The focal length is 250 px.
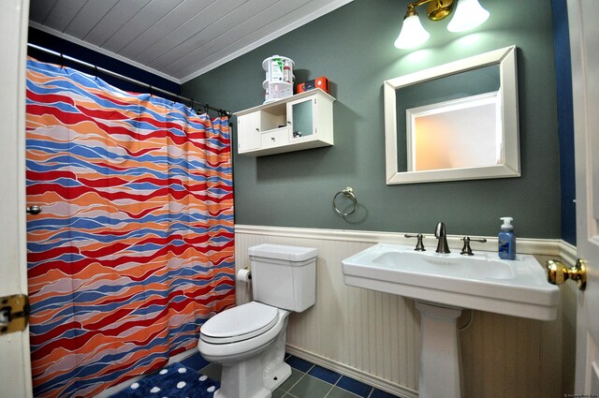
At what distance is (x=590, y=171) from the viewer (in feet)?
1.64

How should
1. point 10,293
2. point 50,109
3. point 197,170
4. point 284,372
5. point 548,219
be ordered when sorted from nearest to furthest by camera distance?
point 10,293, point 548,219, point 50,109, point 284,372, point 197,170

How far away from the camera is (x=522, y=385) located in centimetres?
111

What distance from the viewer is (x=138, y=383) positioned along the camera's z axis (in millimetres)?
1546

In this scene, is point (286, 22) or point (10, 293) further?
point (286, 22)

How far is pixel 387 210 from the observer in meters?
1.46

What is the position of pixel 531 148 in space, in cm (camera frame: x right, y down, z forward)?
(105, -23, 111)

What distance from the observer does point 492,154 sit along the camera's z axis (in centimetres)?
117

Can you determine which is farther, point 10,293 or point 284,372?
point 284,372

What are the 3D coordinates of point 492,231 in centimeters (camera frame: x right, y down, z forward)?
(93, 16, 119)

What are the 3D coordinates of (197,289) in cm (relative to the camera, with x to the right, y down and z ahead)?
(-79, 71, 192)

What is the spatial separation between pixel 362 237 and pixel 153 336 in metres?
1.52

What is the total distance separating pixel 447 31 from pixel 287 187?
4.28ft

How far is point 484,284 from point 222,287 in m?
1.85

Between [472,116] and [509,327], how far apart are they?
101 centimetres

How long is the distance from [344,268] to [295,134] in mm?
923

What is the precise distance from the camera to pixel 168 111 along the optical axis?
1.78 meters

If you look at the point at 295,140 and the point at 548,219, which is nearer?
the point at 548,219

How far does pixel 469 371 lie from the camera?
1215 millimetres

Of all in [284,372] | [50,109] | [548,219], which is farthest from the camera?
[284,372]

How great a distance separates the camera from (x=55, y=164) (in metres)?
1.31

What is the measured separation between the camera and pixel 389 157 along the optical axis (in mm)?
1420

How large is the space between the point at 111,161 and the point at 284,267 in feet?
4.11
